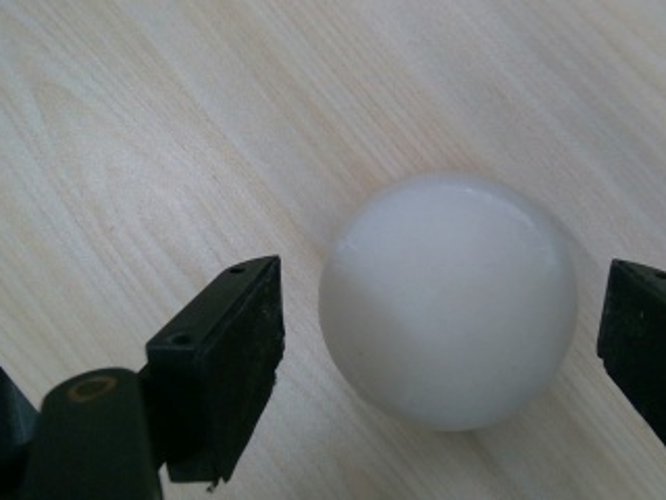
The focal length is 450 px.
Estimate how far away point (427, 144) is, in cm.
14.2
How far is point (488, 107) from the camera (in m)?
0.14
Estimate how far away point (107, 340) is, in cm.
14.5
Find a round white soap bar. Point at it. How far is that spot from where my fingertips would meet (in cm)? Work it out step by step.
Where the fingertips would meet: pixel (432, 276), depth ≈ 11.2 cm
Round white soap bar: pixel (448, 298), depth ≈ 10.7 cm
Ahead = object depth - fingertip depth = 10.7 - 11.2 = -0.5 cm
Right of the fingertips ≈ 0.3 cm
Down from the fingertips ≈ 0.5 cm
Distance = sqrt(ahead^2 + right^2 + down^2) = sqrt((-0.5)^2 + 0.3^2 + 0.5^2) = 0.8 cm
